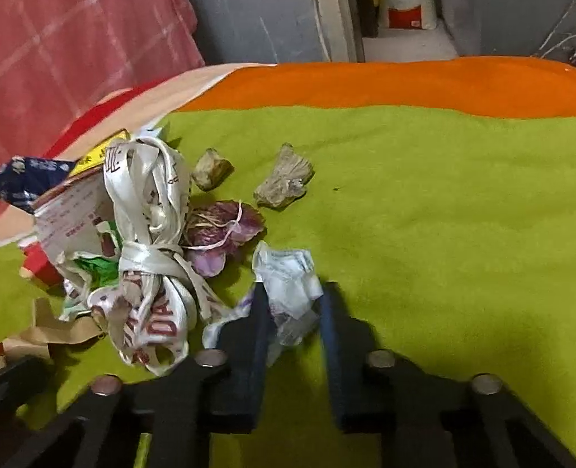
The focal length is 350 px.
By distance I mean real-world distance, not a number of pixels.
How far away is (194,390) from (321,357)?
0.182 ft

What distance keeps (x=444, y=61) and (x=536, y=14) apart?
2.799 feet

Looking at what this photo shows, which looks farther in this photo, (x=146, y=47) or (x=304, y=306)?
(x=146, y=47)

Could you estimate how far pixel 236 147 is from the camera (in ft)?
0.623

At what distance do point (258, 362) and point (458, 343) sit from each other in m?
0.064

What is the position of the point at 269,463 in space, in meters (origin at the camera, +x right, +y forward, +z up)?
(-0.006, 0.094, -0.075)

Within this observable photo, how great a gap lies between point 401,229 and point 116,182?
11.1 centimetres

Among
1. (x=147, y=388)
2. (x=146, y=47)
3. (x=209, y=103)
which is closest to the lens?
(x=147, y=388)

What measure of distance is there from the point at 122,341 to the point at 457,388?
0.109m

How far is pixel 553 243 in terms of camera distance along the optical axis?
102 mm

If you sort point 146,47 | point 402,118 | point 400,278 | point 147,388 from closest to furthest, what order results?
point 147,388
point 400,278
point 402,118
point 146,47

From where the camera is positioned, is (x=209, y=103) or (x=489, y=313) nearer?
(x=489, y=313)

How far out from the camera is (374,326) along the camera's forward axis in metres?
0.113

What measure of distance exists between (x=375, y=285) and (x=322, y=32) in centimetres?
57.0

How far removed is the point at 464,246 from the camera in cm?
11.7

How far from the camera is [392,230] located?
0.133 m

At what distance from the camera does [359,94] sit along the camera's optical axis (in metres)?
0.188

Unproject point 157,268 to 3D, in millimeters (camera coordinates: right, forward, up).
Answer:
(-47, 118, -13)

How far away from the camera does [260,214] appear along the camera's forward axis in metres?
0.160

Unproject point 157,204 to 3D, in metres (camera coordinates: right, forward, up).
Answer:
(-0.049, 0.124, 0.011)

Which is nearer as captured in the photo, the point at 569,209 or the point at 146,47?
the point at 569,209

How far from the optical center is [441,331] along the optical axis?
0.103m

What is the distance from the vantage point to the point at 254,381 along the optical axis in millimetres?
77
